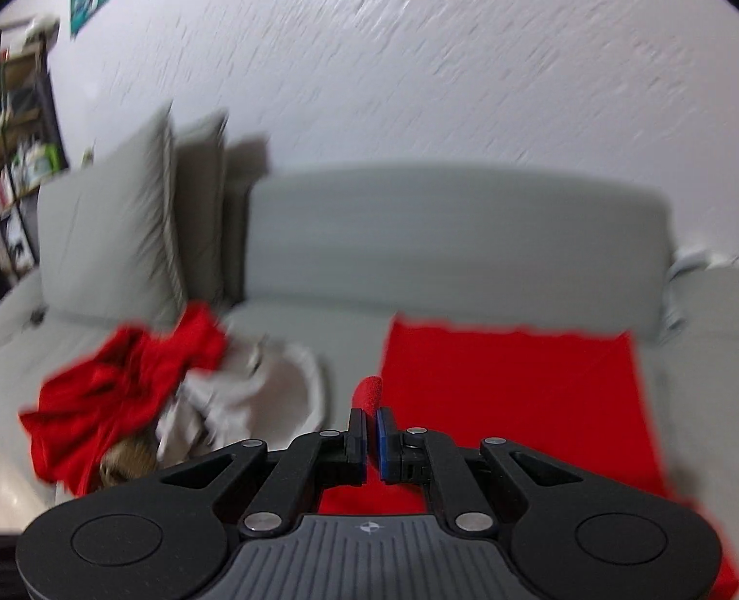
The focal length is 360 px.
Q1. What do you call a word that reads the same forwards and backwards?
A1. It is called a palindrome.

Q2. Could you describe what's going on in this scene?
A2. A black gripper is in front of a grey sofa, with a bit of red fabric showing at its fingertips. More red fabric is spread over the seat, and a pile of red and whitish fabric sits to the left near some grey cushions. Behind the sofa is a pale wall, with a shelf at the far left.

Q3. distance from camera to the red cloth near (x=512, y=392) in cm? Just the number.
A3. 44.6

Q4. What's the straight distance from the red cloth near (x=512, y=392) over to the spot at (x=507, y=556) in cm? Just the number.
A4. 44.4

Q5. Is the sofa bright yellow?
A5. No, it's grey.

Q6. Distance between the spot at (x=372, y=218) and the spot at (x=119, y=395) please
Measure in cm. Just the number.
A6. 51.8

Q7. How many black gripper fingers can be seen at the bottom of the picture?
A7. There are two black gripper fingers.

